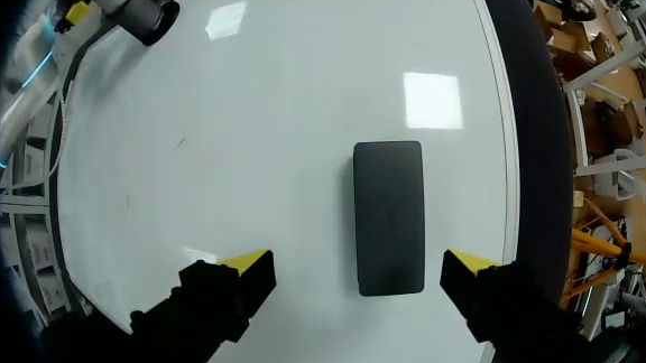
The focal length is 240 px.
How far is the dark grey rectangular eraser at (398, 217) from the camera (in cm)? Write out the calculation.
Actual size ≈ 4.5 cm
Opposite edges: (356, 219), (423, 217)
Apparent size = √((423 − 356)² + (219 − 217)²) = 67 px
Depth = focal length × actual size ÷ apparent size = 240 × 4.5 ÷ 67 = 16.1 cm
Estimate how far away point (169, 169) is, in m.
0.200
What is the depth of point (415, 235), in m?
0.150
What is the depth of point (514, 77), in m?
0.202
